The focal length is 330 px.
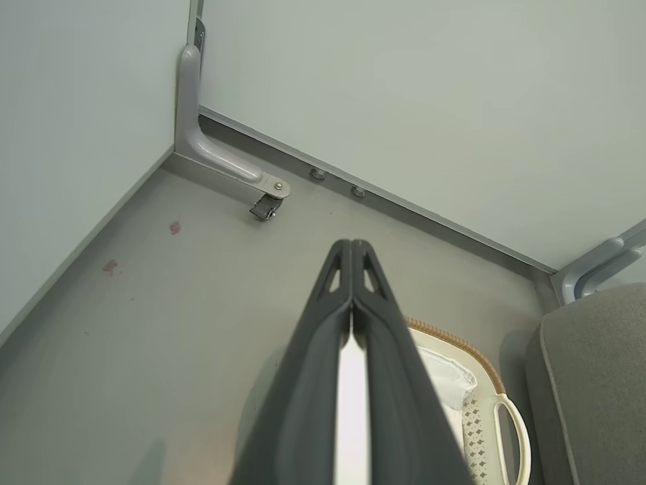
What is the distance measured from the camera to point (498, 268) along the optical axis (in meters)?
0.842

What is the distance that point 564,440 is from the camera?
1.548ft

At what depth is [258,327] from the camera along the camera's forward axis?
20.68 inches

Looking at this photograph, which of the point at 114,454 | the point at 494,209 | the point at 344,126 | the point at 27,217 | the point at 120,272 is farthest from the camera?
the point at 494,209

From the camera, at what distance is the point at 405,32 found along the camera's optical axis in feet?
1.590

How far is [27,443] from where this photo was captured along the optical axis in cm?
36.0

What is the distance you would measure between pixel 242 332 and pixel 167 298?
0.120 m

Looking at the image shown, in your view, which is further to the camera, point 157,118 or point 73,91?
point 157,118

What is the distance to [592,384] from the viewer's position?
46.3 centimetres

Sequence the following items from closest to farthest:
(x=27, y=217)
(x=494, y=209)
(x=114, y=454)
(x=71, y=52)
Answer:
1. (x=71, y=52)
2. (x=27, y=217)
3. (x=114, y=454)
4. (x=494, y=209)

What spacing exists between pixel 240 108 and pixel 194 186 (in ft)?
0.568

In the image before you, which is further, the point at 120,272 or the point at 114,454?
the point at 120,272

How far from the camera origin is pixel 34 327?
0.422 meters

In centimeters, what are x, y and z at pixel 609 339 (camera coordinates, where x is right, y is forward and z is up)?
(43.4, 46.5, -14.7)

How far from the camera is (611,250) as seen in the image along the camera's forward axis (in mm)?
707

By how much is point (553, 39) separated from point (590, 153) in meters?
0.237

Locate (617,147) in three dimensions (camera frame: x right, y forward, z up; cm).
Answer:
(53.4, 54.6, 17.1)

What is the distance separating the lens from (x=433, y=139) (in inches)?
23.85

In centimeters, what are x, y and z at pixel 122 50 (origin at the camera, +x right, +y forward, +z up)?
(-20.0, 32.8, 19.2)

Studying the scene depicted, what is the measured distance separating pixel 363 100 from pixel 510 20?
24.9 centimetres

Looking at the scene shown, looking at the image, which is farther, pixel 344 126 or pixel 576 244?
pixel 576 244

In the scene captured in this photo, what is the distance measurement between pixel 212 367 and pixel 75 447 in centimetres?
16.4

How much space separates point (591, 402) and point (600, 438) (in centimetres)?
4.8
